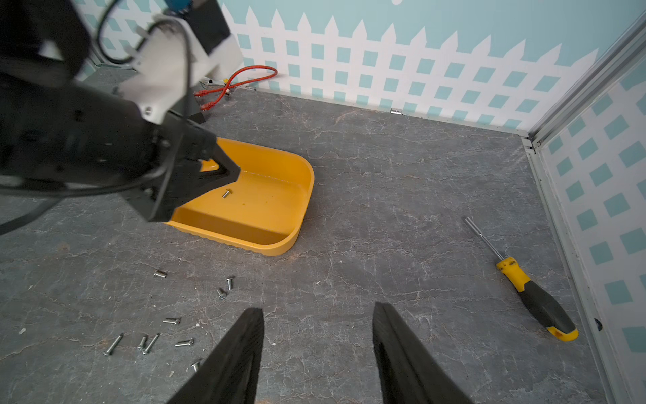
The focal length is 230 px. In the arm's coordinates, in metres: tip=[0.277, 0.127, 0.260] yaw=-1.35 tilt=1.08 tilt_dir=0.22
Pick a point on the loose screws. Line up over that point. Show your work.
Loose screws: pixel (150, 343)
Spot straight below the gripper: (317, 353)
Gap right in the picture ~ -0.223 m
Gap up in the picture ~ 0.009 m
Picture right, in the arm's axes = (cos(yaw), sin(yaw)) = (cos(-1.35), sin(-1.35)) = (0.219, -0.976)
Picture up, in the arm's axes = (-sin(yaw), cos(yaw)) = (0.976, 0.219)
Move = gap right * picture right + gap up * picture up = -0.223 * (0.219, -0.976) + 0.009 * (0.976, 0.219) = (-0.040, 0.220) m
Target = tip + move = (0.277, 0.127) + (-0.040, 0.220) = (0.237, 0.347) m
Length of the move = sqrt((-0.040)**2 + 0.220**2) = 0.224 m
Lined up before moving (within 0.02 m)? 0.224 >= 0.02, so no
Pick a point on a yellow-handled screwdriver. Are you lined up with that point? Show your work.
Yellow-handled screwdriver: pixel (535, 294)
Spot straight below the gripper: (317, 353)
Gap right in the picture ~ 0.307 m
Gap up in the picture ~ 0.068 m
Picture right, in the arm's axes = (cos(yaw), sin(yaw)) = (cos(-1.35), sin(-1.35)) = (0.219, -0.976)
Picture up, in the arm's axes = (-sin(yaw), cos(yaw)) = (0.976, 0.219)
Move = gap right * picture right + gap up * picture up = 0.307 * (0.219, -0.976) + 0.068 * (0.976, 0.219) = (0.134, -0.285) m
Target = tip + move = (0.277, 0.127) + (0.134, -0.285) = (0.411, -0.158) m
Length of the move = sqrt(0.134**2 + (-0.285)**2) = 0.315 m
Lined up (within 0.02 m)? 0.315 >= 0.02, so no
